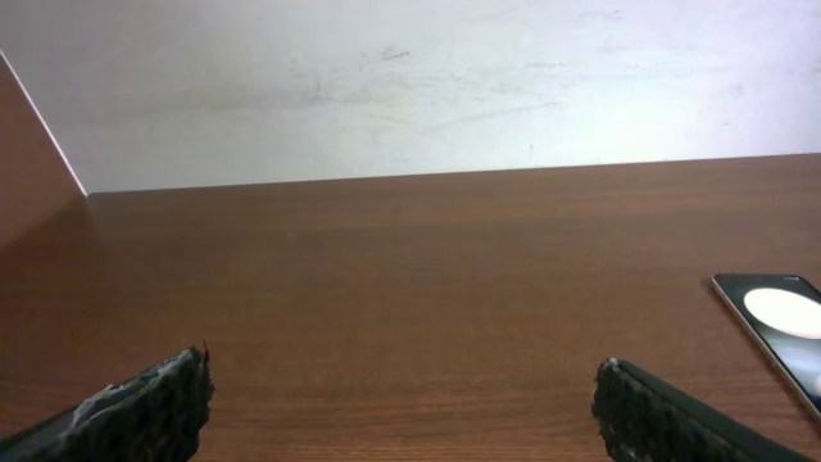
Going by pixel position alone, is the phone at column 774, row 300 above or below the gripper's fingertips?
above

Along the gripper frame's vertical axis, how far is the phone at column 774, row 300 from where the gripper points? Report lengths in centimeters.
12.7 cm down

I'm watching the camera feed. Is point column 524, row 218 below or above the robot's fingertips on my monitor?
above

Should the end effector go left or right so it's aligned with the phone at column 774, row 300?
right

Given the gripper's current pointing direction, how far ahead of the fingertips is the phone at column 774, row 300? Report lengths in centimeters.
20.7 cm

